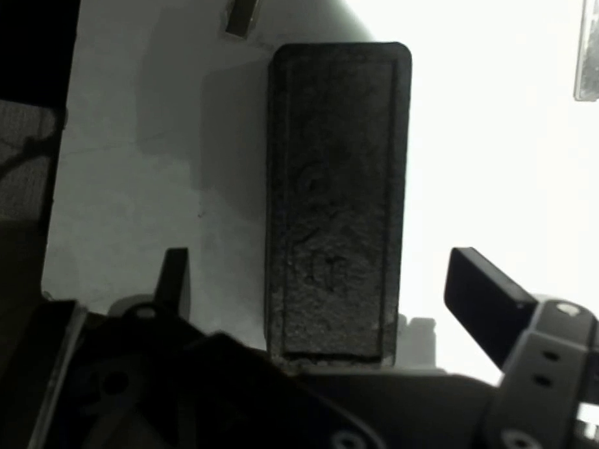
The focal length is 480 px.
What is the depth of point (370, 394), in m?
0.088
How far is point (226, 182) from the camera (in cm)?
21.2
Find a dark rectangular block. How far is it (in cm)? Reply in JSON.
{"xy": [341, 83], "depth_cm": 17.6}
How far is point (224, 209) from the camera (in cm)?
21.3
